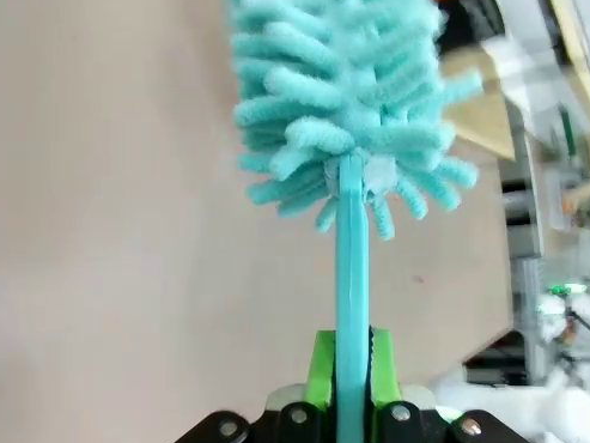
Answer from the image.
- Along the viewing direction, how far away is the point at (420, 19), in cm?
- 13.3 cm
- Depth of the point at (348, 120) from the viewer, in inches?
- 5.6 in
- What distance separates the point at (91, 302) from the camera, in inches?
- 13.6 in
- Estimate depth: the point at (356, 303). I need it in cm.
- 13.1 cm
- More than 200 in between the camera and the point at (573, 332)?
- no
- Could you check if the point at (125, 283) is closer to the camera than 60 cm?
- yes
